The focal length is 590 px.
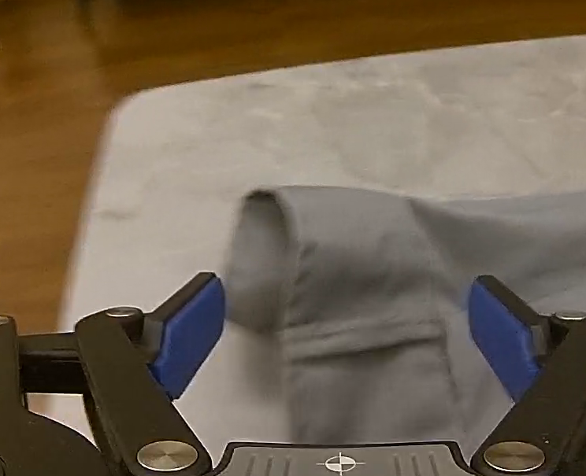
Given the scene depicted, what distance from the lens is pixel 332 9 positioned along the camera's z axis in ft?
4.336

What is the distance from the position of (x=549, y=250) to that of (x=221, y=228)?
0.471 ft

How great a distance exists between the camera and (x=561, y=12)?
121.8cm

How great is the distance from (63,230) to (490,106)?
810 mm

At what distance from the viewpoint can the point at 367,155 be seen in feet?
0.954

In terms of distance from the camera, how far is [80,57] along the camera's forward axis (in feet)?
4.341

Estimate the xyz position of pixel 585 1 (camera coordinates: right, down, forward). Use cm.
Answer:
(71.4, -56.6, 123.5)

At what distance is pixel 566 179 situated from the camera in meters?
0.261

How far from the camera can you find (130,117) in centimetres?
32.7

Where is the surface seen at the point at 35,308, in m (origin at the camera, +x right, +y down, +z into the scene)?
(-0.393, 0.116, 0.838)

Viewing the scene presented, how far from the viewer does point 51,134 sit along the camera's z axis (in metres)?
1.128

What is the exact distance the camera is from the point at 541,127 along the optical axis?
0.926ft

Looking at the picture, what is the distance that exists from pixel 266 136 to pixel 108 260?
10.5cm

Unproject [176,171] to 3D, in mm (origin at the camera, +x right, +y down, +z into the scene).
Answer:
(-59, -33, 296)

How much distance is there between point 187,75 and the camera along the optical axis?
3.993 feet
